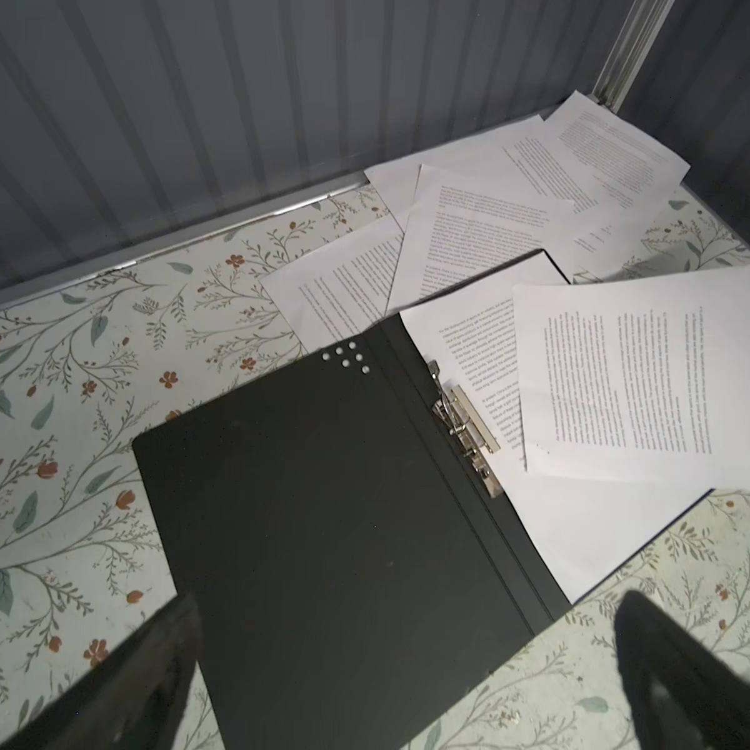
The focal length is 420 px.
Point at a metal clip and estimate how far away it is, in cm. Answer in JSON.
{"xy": [457, 415], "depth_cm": 41.2}
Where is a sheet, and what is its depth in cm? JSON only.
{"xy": [682, 370], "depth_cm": 43.4}
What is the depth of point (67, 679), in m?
0.306
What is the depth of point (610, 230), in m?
0.554
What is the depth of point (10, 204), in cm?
40.3
